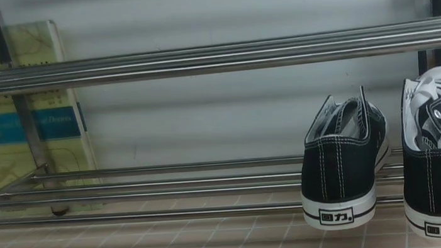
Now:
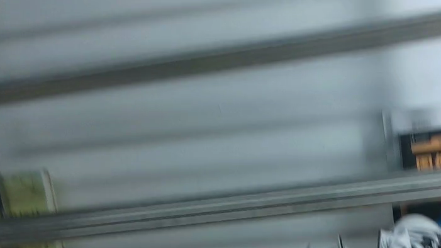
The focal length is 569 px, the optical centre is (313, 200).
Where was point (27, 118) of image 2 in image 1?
out of view
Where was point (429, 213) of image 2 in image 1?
out of view
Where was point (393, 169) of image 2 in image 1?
[422, 17]
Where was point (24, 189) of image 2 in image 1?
[30, 38]
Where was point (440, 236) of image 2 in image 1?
out of view
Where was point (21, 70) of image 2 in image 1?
out of view
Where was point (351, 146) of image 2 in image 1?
out of view
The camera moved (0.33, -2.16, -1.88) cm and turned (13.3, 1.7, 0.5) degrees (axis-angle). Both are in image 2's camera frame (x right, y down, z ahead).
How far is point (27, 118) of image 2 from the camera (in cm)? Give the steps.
Match in image 1: out of view, so can't triangulate
Depth: about 83.6 cm
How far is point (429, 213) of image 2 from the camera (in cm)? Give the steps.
Match in image 1: out of view, so can't triangulate
Depth: about 74.1 cm
